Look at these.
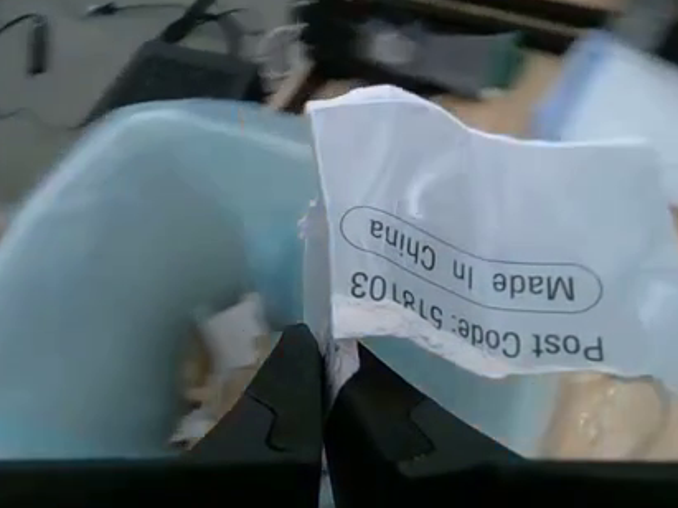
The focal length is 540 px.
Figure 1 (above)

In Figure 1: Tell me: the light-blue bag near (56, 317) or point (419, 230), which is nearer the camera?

Point (419, 230).

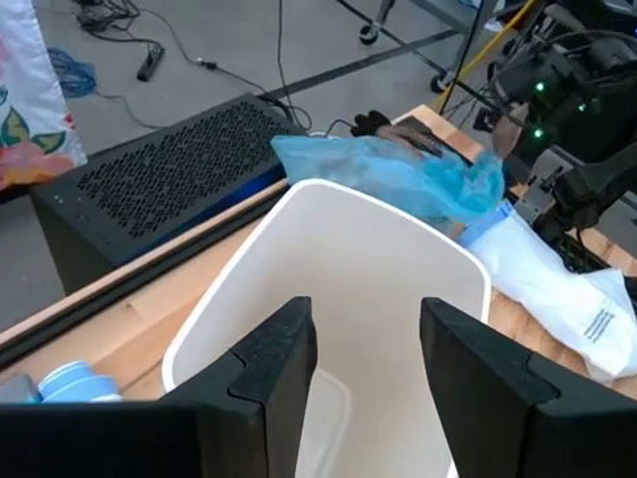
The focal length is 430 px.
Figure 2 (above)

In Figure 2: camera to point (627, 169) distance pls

68.8 centimetres.

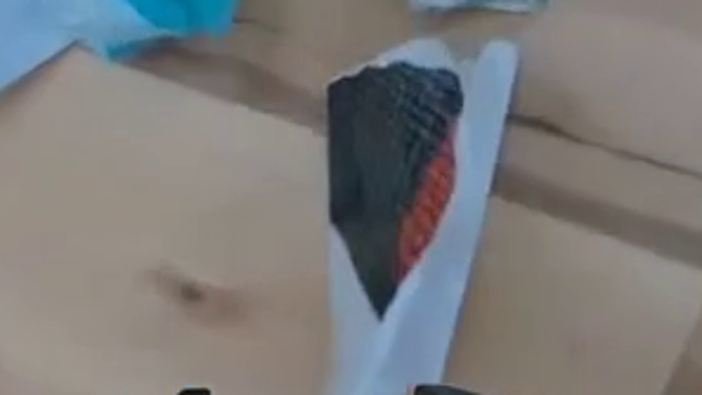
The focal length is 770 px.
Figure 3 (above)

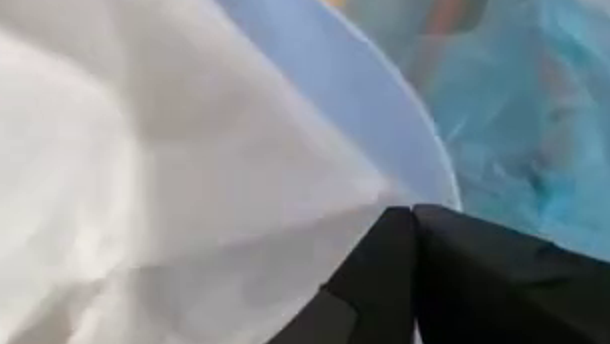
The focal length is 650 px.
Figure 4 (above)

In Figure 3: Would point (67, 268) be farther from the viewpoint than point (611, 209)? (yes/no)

Yes.

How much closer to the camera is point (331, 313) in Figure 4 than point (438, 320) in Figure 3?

10.5 centimetres.

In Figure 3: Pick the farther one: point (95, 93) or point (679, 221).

Point (95, 93).

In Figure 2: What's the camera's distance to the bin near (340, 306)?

44.2 centimetres.

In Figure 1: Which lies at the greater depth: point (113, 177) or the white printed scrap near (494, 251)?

Point (113, 177).

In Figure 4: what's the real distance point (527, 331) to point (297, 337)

2.4 centimetres.

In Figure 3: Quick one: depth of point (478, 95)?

16.8 centimetres.

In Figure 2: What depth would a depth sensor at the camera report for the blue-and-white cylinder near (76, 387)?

44.1 centimetres.

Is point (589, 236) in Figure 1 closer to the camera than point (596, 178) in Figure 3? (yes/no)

Yes.

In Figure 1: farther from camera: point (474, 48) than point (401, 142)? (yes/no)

Yes.

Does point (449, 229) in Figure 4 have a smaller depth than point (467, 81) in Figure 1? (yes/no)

Yes.

